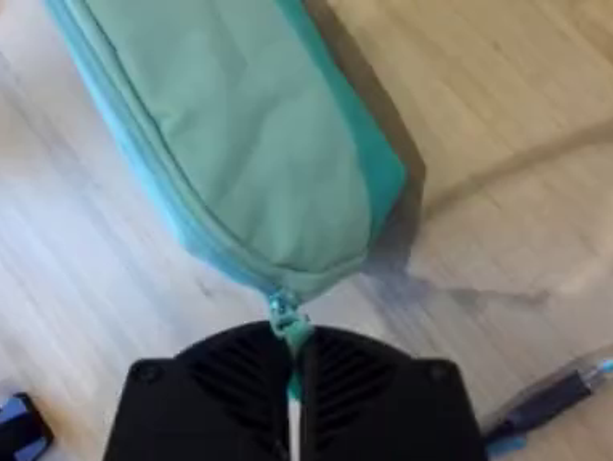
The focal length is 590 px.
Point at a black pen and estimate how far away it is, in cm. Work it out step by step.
Position in the image: (557, 392)
Endpoints: (546, 376), (568, 410)
Apparent span = sqrt((568 - 546)**2 + (410 - 376)**2) = 40 px
Actual span ~ 1.6 cm
Distance from the camera = focal length * actual span / apparent span = 590 * 1.6 / 40 = 23.6 cm
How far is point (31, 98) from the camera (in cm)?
36.2
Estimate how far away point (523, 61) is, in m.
0.223
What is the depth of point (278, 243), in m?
0.217
